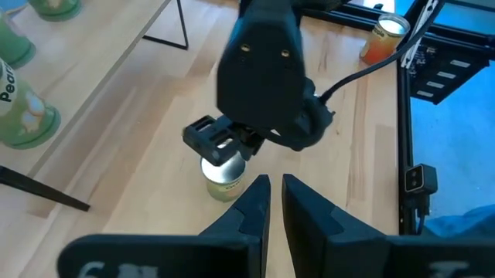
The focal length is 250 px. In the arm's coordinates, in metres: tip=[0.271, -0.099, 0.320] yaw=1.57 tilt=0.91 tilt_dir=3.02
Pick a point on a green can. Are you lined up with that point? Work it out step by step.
Green can: at (29, 118)
Going straight down, the gripper lands at: (225, 263)
Offset right in the picture: about -0.234 m
Offset up in the picture: about 0.126 m
Picture right, in the arm's axes = (cos(yaw), sin(yaw)) = (cos(1.57), sin(1.57)) = (0.001, 1.000)
Picture up, in the arm's axes = (-sin(yaw), cos(yaw)) = (-1.000, 0.001)
Move = offset right * picture right + offset up * picture up = -0.234 * (0.001, 1.000) + 0.126 * (-1.000, 0.001) = (-0.126, -0.234) m
Goal = tip + move = (0.271, -0.099) + (-0.126, -0.234) = (0.145, -0.333) m
Length of the move = sqrt((-0.126)^2 + (-0.234)^2) = 0.266 m
Lined up (within 0.02 m)? 0.266 >= 0.02, so no
